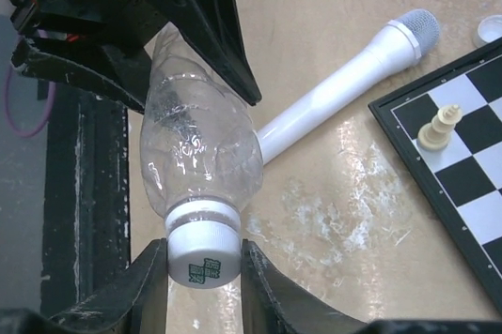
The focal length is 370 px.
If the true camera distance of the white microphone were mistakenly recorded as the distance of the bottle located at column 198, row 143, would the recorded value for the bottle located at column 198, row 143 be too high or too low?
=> too high
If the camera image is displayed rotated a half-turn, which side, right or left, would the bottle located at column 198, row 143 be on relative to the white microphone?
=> right
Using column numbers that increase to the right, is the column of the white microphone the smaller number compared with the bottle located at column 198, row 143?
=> no
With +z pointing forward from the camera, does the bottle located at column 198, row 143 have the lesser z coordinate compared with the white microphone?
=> yes
